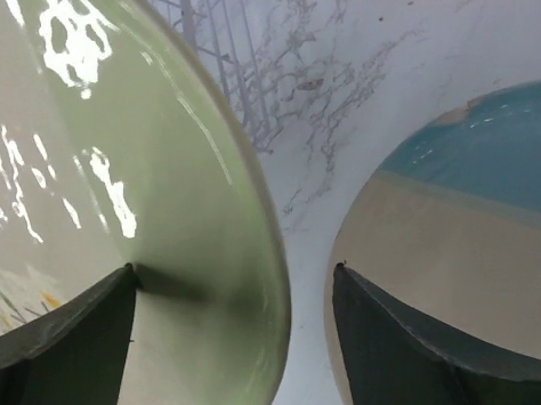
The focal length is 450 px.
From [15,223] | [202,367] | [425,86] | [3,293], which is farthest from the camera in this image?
[425,86]

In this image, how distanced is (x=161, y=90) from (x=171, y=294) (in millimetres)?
61

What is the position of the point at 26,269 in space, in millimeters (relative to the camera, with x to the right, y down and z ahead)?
(-96, 27, 169)

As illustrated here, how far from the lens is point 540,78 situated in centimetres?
25.9

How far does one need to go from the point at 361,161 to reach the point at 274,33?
0.166 m

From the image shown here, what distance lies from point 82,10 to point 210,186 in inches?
2.15

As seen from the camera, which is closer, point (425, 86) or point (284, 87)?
point (425, 86)

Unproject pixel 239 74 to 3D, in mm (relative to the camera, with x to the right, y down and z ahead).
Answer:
(-31, -124, 437)

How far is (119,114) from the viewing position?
118mm

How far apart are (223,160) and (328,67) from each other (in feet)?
0.923

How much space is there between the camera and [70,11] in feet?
0.367

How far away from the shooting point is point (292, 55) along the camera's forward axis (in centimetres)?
39.4

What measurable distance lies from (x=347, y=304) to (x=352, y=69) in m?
0.259

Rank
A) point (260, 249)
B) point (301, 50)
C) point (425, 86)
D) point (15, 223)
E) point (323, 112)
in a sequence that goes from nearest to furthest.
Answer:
point (260, 249), point (15, 223), point (425, 86), point (323, 112), point (301, 50)

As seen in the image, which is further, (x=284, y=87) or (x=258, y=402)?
(x=284, y=87)

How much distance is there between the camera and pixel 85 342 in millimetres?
94

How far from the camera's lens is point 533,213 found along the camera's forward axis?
20.9 cm

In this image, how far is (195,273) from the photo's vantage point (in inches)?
4.94

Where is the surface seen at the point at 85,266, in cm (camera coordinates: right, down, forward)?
(-6.4, 2.2, 15.0)

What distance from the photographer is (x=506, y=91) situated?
0.741ft

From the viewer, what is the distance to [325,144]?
34.9cm

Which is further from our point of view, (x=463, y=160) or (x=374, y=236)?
(x=374, y=236)

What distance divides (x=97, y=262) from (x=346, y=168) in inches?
8.76
